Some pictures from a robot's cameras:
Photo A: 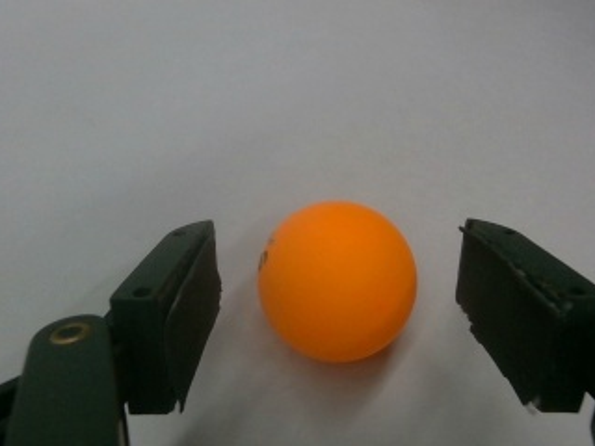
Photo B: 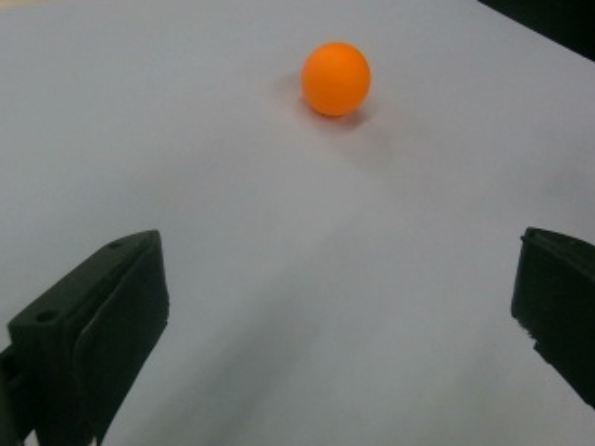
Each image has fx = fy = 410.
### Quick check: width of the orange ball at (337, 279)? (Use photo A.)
0.04 m

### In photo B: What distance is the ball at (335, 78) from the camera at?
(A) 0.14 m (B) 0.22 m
B

